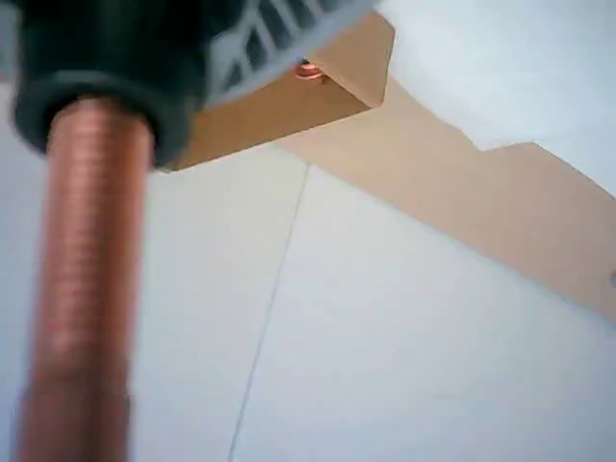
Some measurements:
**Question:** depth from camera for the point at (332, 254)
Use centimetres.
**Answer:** Roughly 40.4 centimetres.

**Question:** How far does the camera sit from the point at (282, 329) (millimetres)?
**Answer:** Roughly 408 millimetres.

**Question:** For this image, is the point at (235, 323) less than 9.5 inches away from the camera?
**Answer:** No.

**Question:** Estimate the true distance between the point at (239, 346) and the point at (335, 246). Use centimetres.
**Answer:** Roughly 13.0 centimetres.

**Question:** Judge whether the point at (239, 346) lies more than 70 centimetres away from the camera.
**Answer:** No.

